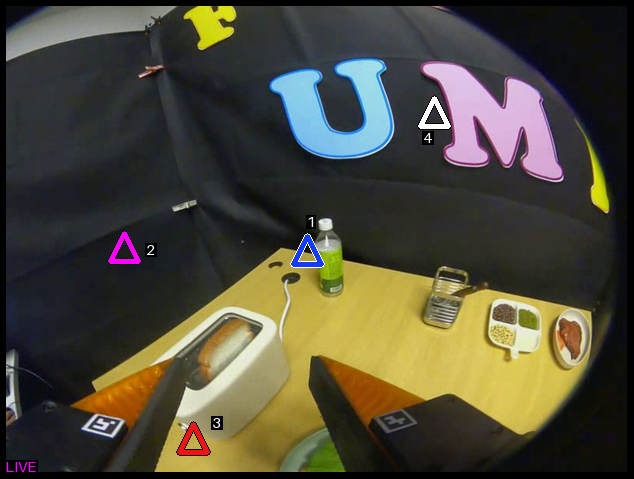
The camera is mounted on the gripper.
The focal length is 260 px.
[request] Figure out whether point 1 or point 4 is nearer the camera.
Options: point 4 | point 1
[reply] point 4
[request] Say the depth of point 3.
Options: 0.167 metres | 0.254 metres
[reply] 0.254 metres
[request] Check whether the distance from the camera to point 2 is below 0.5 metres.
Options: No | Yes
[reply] No
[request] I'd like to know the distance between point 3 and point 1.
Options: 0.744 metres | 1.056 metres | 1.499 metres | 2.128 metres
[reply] 0.744 metres
